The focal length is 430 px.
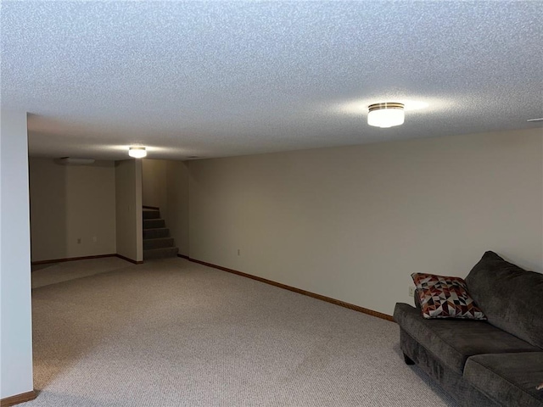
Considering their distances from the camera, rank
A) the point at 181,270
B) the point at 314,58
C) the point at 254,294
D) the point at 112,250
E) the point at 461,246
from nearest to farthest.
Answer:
the point at 314,58
the point at 461,246
the point at 254,294
the point at 181,270
the point at 112,250

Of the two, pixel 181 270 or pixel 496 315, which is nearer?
pixel 496 315

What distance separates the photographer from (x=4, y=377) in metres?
3.02

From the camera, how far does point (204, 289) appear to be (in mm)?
6434

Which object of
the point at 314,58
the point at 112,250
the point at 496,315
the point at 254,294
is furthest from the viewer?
the point at 112,250

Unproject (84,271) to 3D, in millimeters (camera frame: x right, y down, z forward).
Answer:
(-3375, 1232, 7684)

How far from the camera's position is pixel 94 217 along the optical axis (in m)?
9.18

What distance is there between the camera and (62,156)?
779 cm

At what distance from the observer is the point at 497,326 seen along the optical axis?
3.38m

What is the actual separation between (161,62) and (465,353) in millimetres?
2618

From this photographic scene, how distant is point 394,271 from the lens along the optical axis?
495 cm

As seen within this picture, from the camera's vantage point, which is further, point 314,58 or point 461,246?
point 461,246

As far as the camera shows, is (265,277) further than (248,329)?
Yes

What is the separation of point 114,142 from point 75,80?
122 inches

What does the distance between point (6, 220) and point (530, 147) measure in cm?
431

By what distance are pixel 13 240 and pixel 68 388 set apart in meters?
1.23

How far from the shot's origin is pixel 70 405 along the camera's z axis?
3.03 metres

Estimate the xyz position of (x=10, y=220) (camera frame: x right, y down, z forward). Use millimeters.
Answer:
(-1857, 124, 3031)

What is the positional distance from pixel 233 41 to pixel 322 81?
73cm

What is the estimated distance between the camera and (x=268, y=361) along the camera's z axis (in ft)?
12.5

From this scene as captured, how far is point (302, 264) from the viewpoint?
6.20m

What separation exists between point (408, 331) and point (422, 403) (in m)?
0.64

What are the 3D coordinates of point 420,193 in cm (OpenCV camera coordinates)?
(164, -11, 469)
